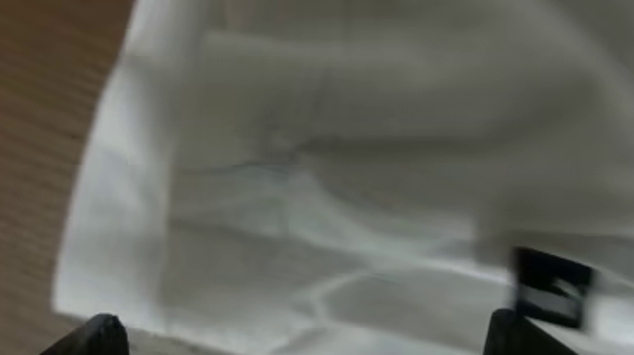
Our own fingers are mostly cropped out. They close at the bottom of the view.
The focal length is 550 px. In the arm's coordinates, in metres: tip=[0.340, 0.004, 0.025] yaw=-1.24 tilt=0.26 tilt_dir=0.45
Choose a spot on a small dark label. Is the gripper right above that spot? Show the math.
Small dark label: at (551, 277)
Spot straight below the gripper: (294, 258)
Gap right in the picture ≈ 0.059 m
Gap up in the picture ≈ -0.002 m
Picture right, in the arm's axes = (cos(yaw), sin(yaw)) = (cos(-1.24), sin(-1.24)) = (0.325, -0.946)
Picture up, in the arm's axes = (-sin(yaw), cos(yaw)) = (0.946, 0.325)
Move = gap right × picture right + gap up × picture up = 0.059 × (0.325, -0.946) + (-0.002) × (0.946, 0.325) = (0.017, -0.056) m
New position = tip + move = (0.340, 0.004) + (0.017, -0.056) = (0.357, -0.052) m
Length of the move = √(0.017² + (-0.056)²) = 0.059 m
Lined up (within 0.02 m)? 0.059 ≥ 0.02, so no
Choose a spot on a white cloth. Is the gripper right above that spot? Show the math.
White cloth: at (480, 50)
Spot straight below the gripper: (294, 258)
Gap right in the picture ≈ 0.040 m
Gap up in the picture ≈ 0.049 m
Picture right, in the arm's axes = (cos(yaw), sin(yaw)) = (cos(-1.24), sin(-1.24)) = (0.325, -0.946)
Picture up, in the arm's axes = (-sin(yaw), cos(yaw)) = (0.946, 0.325)
Move = gap right × picture right + gap up × picture up = 0.040 × (0.325, -0.946) + 0.049 × (0.946, 0.325) = (0.059, -0.022) m
New position = tip + move = (0.340, 0.004) + (0.059, -0.022) = (0.399, -0.018) m
Length of the move = √(0.059² + (-0.022)²) = 0.063 m
Lined up (within 0.02 m)? 0.063 ≥ 0.02, so no
